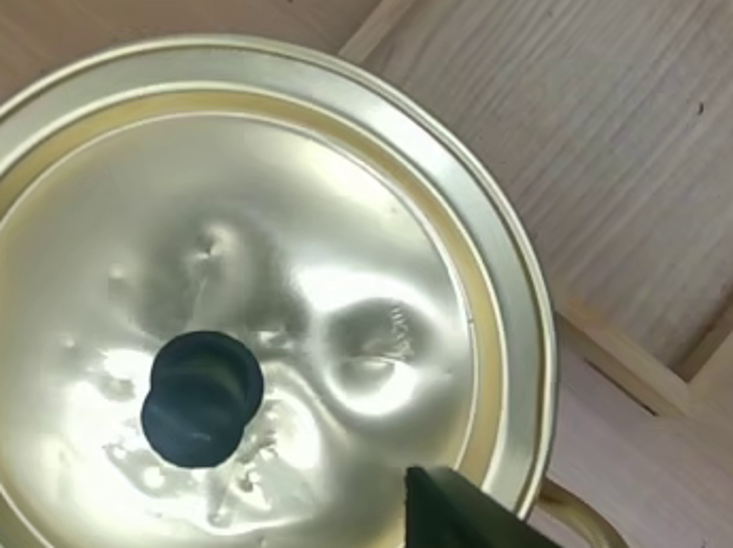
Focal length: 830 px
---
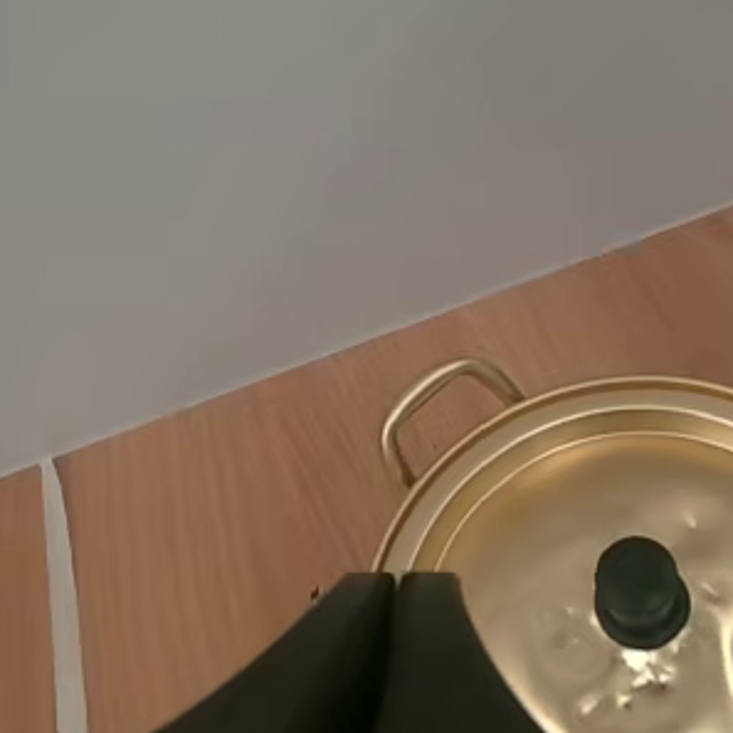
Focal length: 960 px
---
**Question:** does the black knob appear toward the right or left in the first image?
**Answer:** left

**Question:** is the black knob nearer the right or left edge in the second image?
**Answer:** right

